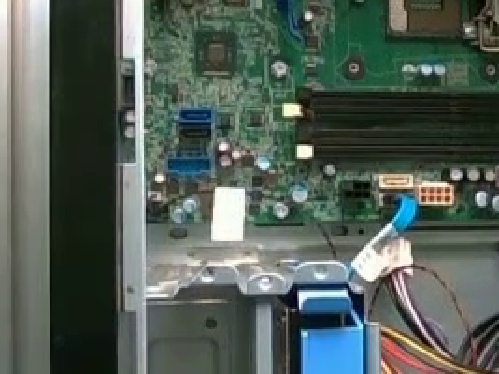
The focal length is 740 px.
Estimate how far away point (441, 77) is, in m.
0.391
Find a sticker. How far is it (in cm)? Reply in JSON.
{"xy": [227, 227], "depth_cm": 31.3}
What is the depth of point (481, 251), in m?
0.402
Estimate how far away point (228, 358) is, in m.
0.386
